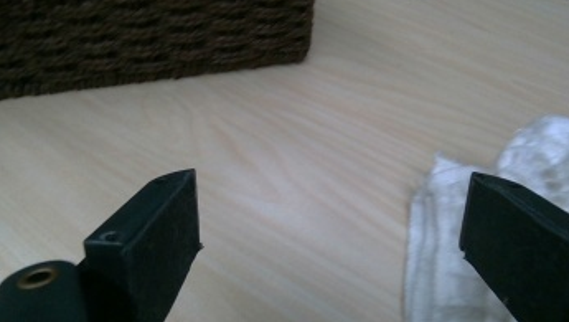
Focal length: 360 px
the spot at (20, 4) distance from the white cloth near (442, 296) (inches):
9.9
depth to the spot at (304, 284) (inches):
6.6
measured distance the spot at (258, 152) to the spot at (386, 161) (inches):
3.0
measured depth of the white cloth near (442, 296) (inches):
6.6
